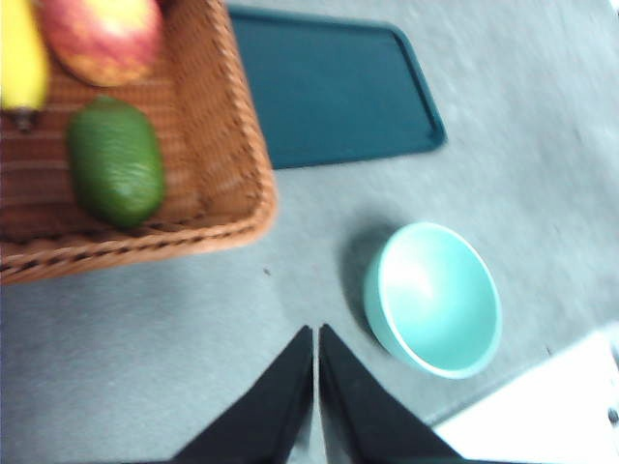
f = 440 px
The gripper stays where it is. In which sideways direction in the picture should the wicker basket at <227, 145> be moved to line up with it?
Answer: right
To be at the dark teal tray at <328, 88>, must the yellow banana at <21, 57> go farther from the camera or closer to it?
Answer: farther
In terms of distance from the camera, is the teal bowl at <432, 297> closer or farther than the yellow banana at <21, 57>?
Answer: farther
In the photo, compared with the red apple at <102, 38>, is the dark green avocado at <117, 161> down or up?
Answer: down
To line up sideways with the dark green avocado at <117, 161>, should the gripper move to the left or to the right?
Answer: left
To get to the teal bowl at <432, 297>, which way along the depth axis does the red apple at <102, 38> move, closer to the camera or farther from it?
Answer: farther
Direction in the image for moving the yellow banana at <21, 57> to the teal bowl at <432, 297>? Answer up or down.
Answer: down
